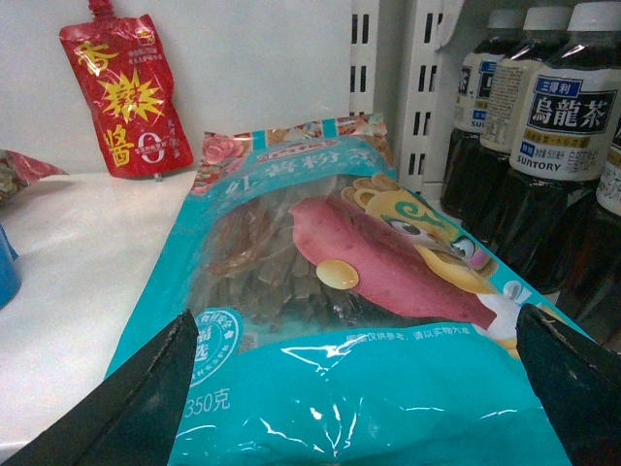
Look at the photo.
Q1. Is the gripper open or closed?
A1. Open.

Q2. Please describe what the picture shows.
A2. A teal, partly transparent package with a cartoon character lies on a white surface between two dark gripper fingers, with a red spouted pouch behind it on the left and dark bottles with white caps on the right.

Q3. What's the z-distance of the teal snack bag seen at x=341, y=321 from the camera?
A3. 15.9 centimeters

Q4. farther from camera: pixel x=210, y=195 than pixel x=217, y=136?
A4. no

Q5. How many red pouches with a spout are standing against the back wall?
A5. One.

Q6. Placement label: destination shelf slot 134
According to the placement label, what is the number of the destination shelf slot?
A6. The destination shelf slot is number 134.

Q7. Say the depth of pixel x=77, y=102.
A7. 40.1 centimeters

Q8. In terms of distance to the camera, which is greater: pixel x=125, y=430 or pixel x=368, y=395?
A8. pixel x=368, y=395

